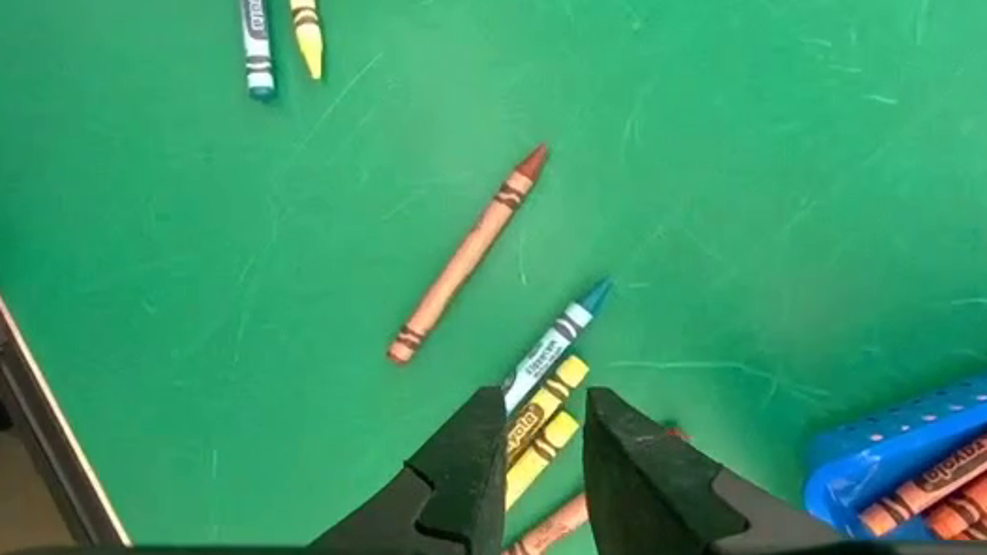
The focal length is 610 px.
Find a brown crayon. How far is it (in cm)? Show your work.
Position in the image: (511, 194)
Endpoints: (394, 361), (545, 146)
Span in pixels = √((545 − 394)² + (361 − 146)²) = 263 px
True span ≈ 9.1 cm
Depth = focal length × true span ÷ span in pixels = 610 × 9.1 ÷ 263 = 21.1 cm
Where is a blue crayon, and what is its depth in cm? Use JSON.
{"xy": [582, 310], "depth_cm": 20.3}
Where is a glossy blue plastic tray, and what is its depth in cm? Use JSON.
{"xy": [879, 450], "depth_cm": 14.3}
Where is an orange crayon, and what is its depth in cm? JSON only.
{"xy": [978, 499], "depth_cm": 17.8}
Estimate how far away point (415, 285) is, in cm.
22.0
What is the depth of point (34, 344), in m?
0.251
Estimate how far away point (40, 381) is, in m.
0.252
